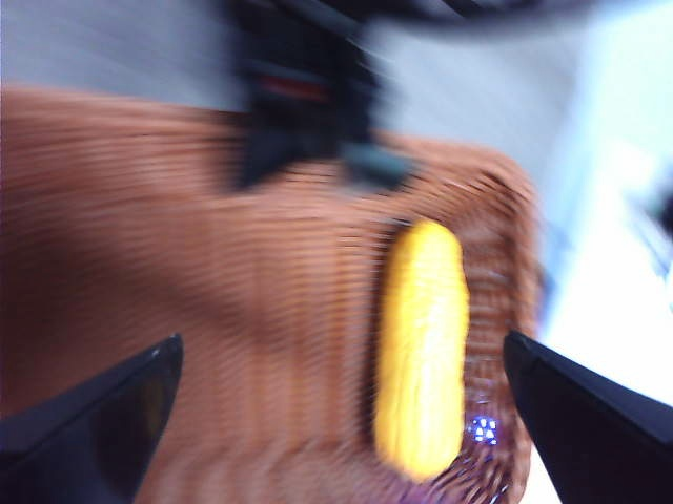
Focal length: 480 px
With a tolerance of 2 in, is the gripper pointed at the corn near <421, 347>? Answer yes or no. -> No
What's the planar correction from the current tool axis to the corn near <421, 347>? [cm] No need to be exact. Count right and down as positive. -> 4, 7
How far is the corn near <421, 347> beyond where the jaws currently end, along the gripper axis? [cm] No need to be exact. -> 12
